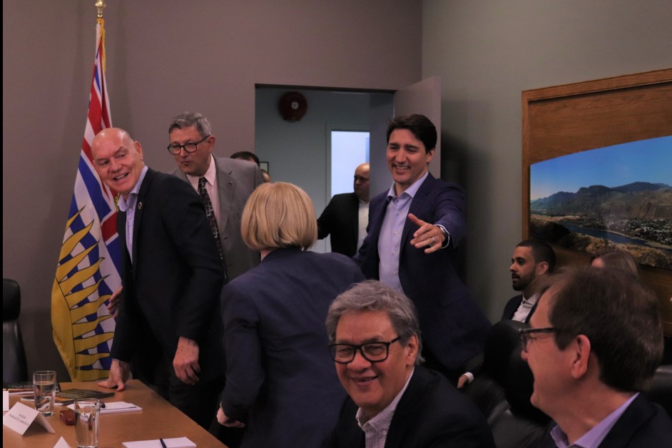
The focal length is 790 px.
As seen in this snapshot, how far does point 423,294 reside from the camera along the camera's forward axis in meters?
3.29

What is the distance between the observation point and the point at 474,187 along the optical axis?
474 cm

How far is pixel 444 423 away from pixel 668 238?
199cm

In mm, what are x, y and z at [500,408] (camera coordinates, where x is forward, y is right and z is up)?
(2121, 440, -494)

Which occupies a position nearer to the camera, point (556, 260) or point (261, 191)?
point (261, 191)

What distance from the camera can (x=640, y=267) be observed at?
3346 mm

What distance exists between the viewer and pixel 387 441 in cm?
167

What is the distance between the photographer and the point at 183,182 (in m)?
3.04

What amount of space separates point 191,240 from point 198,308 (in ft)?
0.84

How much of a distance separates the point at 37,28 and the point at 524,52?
2.82m

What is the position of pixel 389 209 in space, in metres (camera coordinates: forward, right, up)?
(3.51, 0.24, 0.06)

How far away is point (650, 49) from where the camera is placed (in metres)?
3.37

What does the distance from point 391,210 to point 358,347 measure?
5.82ft

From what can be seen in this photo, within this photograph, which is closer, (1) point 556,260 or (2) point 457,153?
(1) point 556,260

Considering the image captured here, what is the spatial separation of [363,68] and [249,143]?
3.05ft

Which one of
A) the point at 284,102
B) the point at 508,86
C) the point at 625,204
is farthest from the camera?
the point at 284,102

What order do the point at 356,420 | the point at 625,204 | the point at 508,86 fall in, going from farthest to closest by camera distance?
1. the point at 508,86
2. the point at 625,204
3. the point at 356,420

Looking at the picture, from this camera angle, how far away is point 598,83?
12.0ft

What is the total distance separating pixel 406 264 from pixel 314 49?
232 centimetres

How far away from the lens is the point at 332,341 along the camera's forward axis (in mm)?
1872

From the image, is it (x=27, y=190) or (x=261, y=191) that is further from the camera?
(x=27, y=190)

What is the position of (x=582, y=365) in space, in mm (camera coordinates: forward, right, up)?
(1246, 388, -223)

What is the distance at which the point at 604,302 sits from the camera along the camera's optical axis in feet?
4.09
